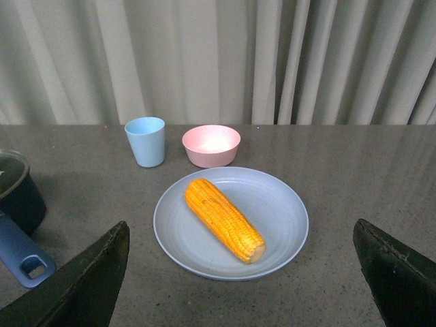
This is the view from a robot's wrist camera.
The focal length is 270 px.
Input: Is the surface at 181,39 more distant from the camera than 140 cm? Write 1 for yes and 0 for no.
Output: 0
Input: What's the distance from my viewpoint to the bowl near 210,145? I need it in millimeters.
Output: 602 mm.
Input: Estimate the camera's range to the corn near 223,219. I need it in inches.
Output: 14 in.
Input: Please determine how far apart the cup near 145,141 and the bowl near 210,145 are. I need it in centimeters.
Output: 15 cm.
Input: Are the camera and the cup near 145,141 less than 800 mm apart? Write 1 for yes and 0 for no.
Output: 1
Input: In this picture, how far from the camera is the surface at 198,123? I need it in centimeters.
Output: 72 cm.
